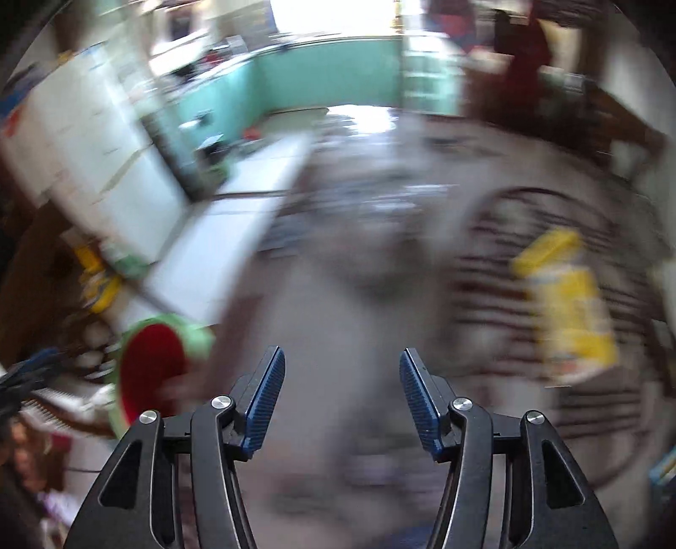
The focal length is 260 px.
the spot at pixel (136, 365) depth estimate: 0.367 meters
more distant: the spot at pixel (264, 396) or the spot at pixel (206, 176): the spot at pixel (206, 176)
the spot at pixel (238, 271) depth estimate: 0.288 meters
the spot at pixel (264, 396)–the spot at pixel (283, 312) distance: 0.171 meters
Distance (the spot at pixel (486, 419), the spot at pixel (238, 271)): 0.283 meters
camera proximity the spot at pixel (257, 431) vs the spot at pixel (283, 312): the spot at pixel (257, 431)
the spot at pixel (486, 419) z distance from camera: 0.065 meters
